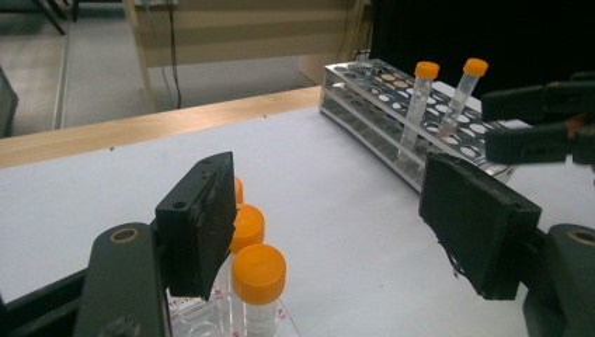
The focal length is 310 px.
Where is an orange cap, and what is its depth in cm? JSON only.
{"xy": [258, 268], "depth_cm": 11.5}
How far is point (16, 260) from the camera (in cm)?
23.5
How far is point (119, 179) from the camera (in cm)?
31.7
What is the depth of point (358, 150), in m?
0.398
